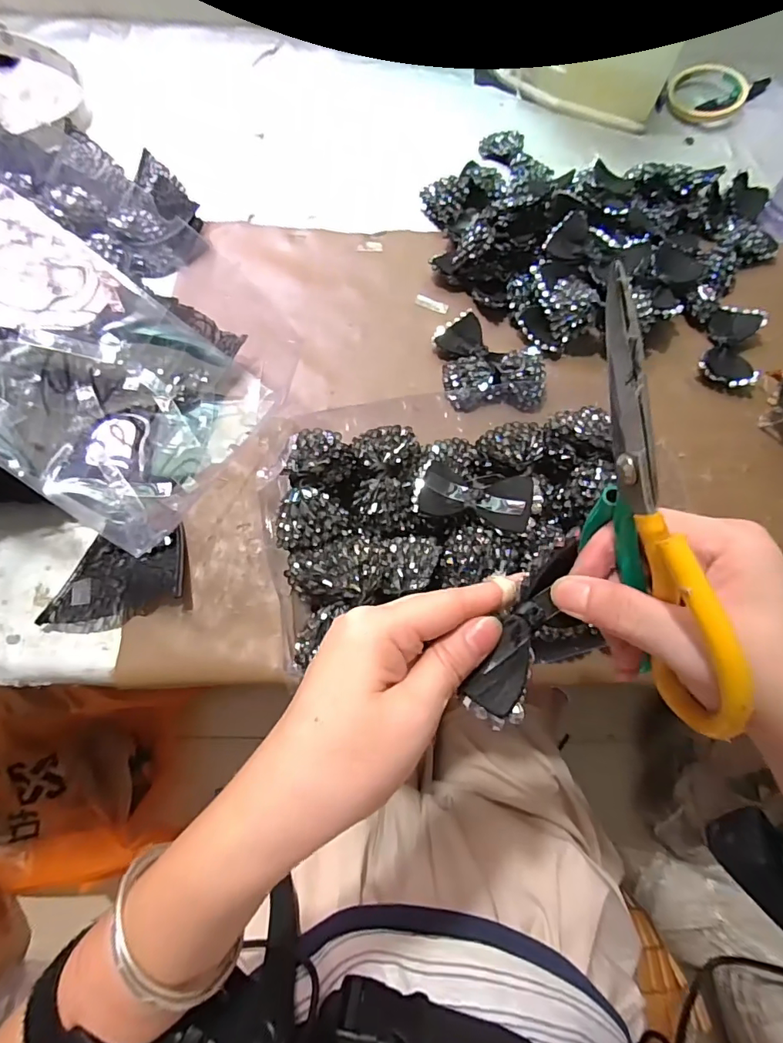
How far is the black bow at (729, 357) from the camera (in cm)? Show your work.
Opposite edges: (738, 308), (725, 390)
Actual size across the line of sight ~ 8.2 cm
Size in pixels = sqrt((738 - 725)**2 + (390 - 308)**2) = 83 px
Focal length ~ 480 px
Distance = focal length * actual size / size in pixels = 480 * 8.2 / 83 = 47.4 cm
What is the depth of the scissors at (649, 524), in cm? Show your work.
Opposite edges: (606, 280), (745, 729)
Actual size across the line of sight ~ 17.9 cm
Size in pixels = sqrt((745 - 606)**2 + (729 - 280)**2) = 470 px
Distance = focal length * actual size / size in pixels = 480 * 17.9 / 470 = 18.3 cm
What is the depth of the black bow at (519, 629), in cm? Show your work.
Opposite edges: (577, 541), (474, 710)
Actual size across the line of sight ~ 8.9 cm
Size in pixels = sqrt((577 - 474)**2 + (710 - 541)**2) = 198 px
Distance = focal length * actual size / size in pixels = 480 * 8.9 / 198 = 21.6 cm
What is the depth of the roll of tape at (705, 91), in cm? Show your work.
Opposite edges: (664, 95), (748, 95)
Actual size across the line of sight ~ 10.5 cm
Size in pixels = 748 - 664 = 84 px
Distance = focal length * actual size / size in pixels = 480 * 10.5 / 84 = 60.0 cm
